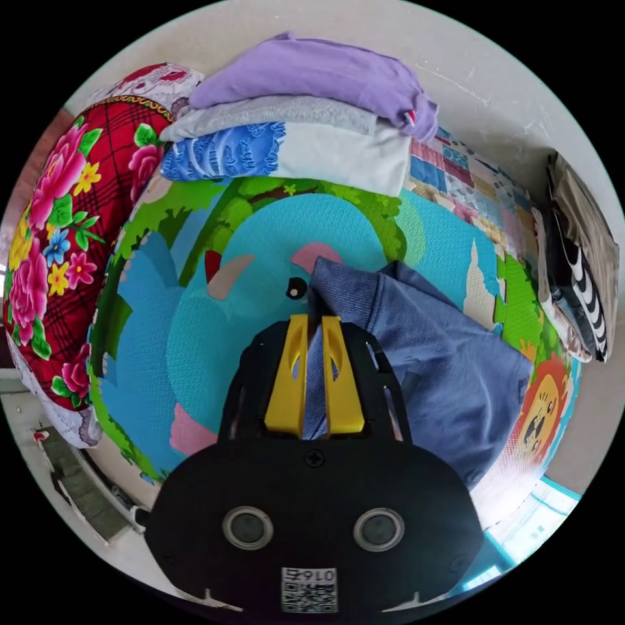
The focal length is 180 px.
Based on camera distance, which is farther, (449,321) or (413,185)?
(413,185)

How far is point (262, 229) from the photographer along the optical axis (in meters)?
0.22

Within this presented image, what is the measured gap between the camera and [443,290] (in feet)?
0.68

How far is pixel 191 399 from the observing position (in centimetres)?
20.2

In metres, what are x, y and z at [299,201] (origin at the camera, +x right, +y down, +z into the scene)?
(-0.021, -0.159, 0.222)

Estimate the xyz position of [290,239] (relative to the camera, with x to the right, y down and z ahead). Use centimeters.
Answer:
(-3.1, -9.8, 21.7)

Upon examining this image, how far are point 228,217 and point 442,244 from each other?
0.31 meters

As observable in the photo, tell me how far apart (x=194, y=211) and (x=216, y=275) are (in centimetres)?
12.9

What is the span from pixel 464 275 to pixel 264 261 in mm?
280

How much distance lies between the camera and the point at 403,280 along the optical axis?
0.642ft

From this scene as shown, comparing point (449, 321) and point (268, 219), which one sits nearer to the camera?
point (449, 321)

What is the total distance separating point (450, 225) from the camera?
0.711ft

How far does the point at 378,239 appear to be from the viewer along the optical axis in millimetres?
215

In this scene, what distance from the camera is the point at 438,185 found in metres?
0.23

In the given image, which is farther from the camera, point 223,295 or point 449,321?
point 223,295

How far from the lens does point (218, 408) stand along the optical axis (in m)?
0.20

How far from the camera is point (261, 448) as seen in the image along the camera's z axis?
0.05 meters

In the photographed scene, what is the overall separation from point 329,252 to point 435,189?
235 millimetres

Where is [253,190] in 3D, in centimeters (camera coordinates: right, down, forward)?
(-9.1, -18.9, 22.7)

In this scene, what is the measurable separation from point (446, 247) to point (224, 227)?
319mm

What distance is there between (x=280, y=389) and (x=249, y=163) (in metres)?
0.26
